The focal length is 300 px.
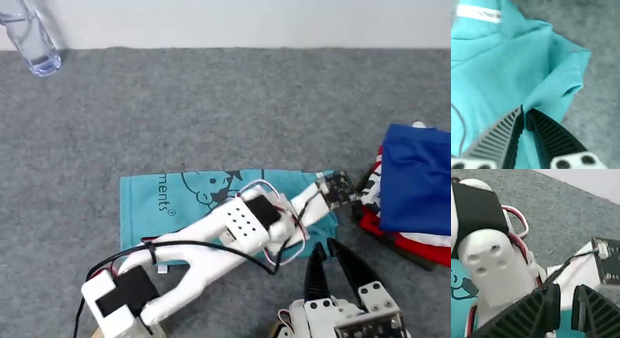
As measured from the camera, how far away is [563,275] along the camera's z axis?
0.20 metres

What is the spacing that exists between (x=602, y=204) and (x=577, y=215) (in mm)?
76

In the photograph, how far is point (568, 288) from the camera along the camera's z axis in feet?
0.66

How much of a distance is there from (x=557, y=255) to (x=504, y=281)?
27.6 cm

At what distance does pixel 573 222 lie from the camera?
0.52 metres

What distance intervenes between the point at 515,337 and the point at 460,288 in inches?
11.47

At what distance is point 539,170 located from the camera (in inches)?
24.55

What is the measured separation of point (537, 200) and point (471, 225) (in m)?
0.40

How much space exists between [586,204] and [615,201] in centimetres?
7.0

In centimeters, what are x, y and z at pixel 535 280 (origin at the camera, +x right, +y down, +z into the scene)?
(0.0, 1.8, 19.9)

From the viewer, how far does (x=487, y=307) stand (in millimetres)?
195

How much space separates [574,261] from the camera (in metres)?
0.20

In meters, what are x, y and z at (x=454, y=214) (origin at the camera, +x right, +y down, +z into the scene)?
(-0.038, -0.019, 0.150)

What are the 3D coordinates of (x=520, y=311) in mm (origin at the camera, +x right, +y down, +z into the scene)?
(-5, 20, 109)

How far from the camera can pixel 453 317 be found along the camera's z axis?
1.140 ft

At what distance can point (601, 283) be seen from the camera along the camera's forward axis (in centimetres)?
18.4

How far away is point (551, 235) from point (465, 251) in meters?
0.33

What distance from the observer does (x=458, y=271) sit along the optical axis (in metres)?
0.40
